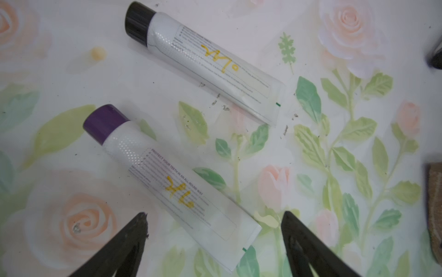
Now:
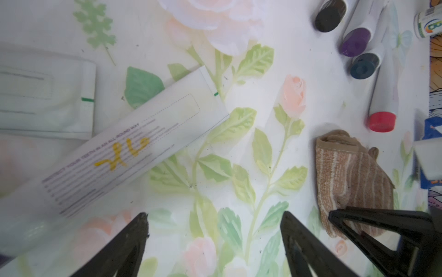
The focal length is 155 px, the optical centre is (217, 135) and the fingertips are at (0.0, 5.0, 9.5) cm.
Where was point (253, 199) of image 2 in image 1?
[370, 196]
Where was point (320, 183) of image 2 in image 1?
[433, 206]
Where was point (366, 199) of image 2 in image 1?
out of view
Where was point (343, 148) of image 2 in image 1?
out of view
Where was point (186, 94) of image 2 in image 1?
[329, 100]
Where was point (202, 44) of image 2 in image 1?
[342, 68]
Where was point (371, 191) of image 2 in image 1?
out of view
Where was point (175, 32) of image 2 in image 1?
[326, 59]
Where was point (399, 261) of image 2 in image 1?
out of view
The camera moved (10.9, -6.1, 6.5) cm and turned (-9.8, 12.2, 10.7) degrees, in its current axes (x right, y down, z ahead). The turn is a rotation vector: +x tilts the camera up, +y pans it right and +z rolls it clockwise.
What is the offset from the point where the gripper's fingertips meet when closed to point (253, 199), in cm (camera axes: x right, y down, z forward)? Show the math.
Match in image 1: (370, 196)
Lens distortion: small
With the camera's turn undone = (370, 196) rotated by (9.8, -12.2, -10.7) degrees = (316, 139)
Disparity in x = 316 - 253 = 63 px
Pixels from centre = 316 - 217 = 99 px
Depth = (focal length · move right - pixels from centre · move ahead) / disparity = (155 · 10.9 - 99 · 6.5) / 63 = (1689.5 - 643.5) / 63 = 1046 / 63 = 16.6 cm
Right of the camera ≈ 3.9 cm
Down from the camera ≈ 6.5 cm
Offset = (right, down, depth) - fingertips = (3.9, 6.5, 16.6) - (0.0, 5.0, 9.5) = (3.9, 1.5, 7.1) cm
Would the fingertips close on that exact spot? no
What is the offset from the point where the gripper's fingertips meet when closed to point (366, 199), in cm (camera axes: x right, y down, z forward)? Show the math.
Match in image 1: out of view, so can't triangulate
Depth by eye ≈ 19.6 cm
Right of the camera ≈ 19.0 cm
Down from the camera ≈ 7.6 cm
Offset = (right, down, depth) - fingertips = (19.0, 7.6, 19.6) - (0.0, 5.0, 9.5) = (19.0, 2.6, 10.1) cm
Would the fingertips close on that exact spot? no
